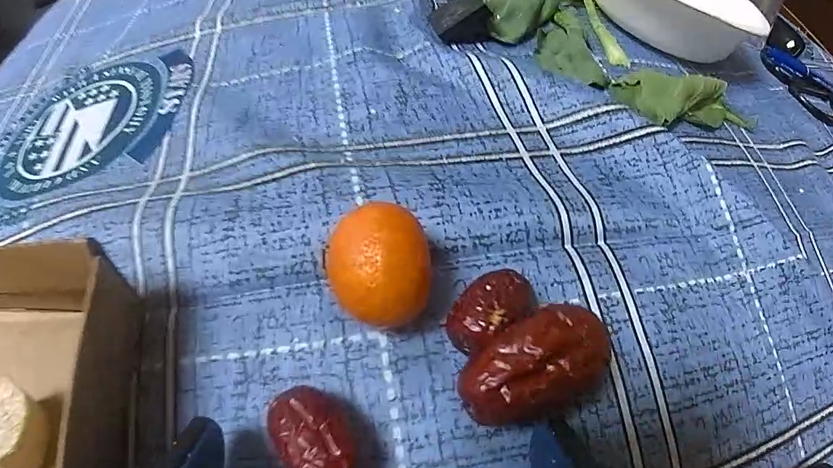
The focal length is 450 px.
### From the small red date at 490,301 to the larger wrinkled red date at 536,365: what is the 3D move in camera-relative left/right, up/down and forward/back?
Right: 0.9 cm, down: 1.6 cm, back: 1.4 cm

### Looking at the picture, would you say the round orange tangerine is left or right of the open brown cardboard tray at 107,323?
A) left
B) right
B) right

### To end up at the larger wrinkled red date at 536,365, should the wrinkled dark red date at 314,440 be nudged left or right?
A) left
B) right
B) right

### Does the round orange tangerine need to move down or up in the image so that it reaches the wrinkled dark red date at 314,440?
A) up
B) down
B) down

